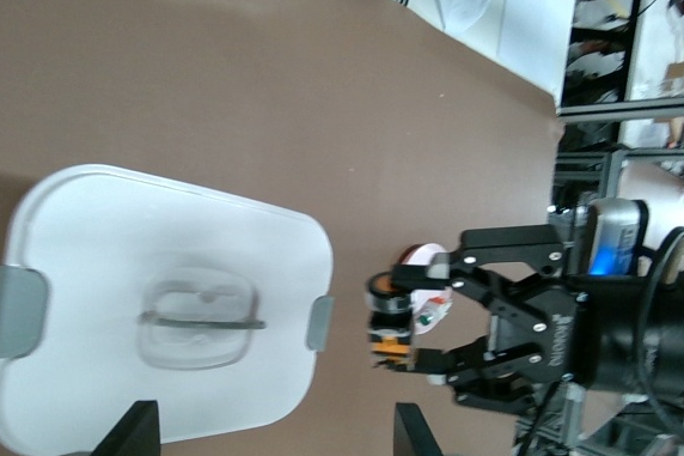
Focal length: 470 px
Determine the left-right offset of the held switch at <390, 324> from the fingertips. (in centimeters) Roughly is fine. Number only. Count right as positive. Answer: 7
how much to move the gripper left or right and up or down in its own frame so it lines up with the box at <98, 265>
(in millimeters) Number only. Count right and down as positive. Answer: -152, -39
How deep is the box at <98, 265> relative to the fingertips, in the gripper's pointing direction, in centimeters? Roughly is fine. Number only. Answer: 20
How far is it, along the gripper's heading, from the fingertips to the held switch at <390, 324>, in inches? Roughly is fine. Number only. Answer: 6
